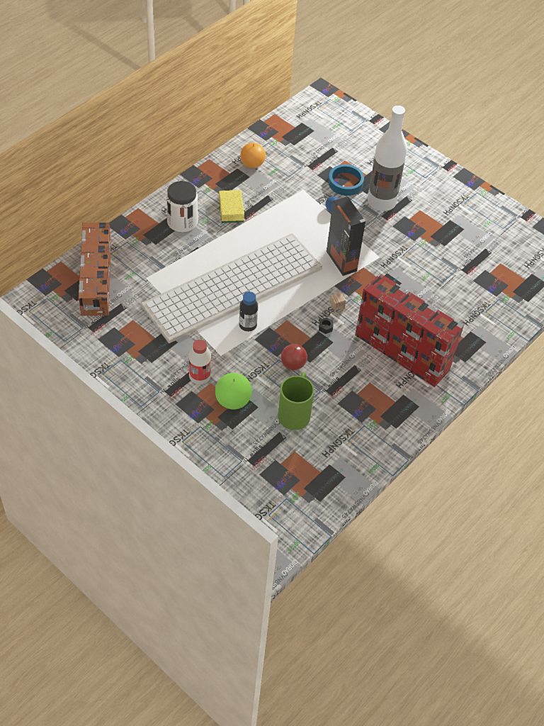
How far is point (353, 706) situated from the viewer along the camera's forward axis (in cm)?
295.1

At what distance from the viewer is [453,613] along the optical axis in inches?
123.06

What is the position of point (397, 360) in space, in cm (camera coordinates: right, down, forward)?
(28.9, -0.6, 248.0)

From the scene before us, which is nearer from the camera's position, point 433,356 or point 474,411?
point 433,356

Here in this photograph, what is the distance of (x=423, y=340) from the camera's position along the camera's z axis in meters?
2.368

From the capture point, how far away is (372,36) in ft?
15.365

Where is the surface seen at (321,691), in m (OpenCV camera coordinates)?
(0.135, 0.903, 2.971)

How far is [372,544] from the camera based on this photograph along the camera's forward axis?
3244 mm

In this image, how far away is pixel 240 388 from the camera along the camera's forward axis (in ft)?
7.676

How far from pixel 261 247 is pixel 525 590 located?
4.369 feet

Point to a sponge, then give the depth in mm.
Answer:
(231, 206), 2715 mm

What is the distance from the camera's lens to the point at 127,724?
9.487 ft

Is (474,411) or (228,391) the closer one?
(228,391)

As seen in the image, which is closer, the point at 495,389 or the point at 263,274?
the point at 263,274

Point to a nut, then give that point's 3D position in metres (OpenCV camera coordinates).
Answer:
(324, 328), at (0.121, -0.080, 2.516)

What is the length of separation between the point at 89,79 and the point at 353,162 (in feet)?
6.327

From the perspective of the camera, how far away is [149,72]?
2668mm

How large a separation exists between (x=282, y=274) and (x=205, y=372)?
363 mm

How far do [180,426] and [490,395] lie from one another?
153.9 cm
